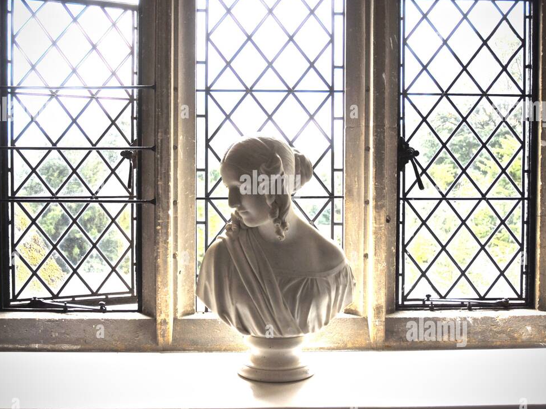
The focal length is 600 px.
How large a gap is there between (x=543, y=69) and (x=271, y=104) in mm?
1427

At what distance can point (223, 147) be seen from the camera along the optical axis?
3.16 meters

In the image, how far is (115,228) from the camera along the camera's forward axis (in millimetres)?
3176

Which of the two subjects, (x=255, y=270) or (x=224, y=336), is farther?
(x=224, y=336)

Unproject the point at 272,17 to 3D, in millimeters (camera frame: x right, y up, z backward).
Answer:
(-2, 978, -3166)

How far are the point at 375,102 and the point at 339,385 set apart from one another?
136cm

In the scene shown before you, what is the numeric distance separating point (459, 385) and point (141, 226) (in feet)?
5.58

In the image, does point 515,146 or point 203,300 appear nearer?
point 203,300

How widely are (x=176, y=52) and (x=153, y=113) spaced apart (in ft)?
1.06

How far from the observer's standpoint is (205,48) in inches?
124

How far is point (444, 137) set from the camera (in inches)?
126

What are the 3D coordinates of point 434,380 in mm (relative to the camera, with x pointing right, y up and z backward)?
(690, -755, -2586)

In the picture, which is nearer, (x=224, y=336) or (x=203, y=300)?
(x=203, y=300)

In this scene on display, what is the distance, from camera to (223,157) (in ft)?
7.81

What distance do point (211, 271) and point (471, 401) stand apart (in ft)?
3.76

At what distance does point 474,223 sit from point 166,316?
169 cm

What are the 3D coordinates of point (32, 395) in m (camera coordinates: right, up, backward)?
(-0.96, -0.76, -2.40)

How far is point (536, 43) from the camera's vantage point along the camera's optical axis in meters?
3.23

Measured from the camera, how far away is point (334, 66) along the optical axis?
10.4 ft

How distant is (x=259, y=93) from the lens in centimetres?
317

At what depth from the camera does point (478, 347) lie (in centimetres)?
308
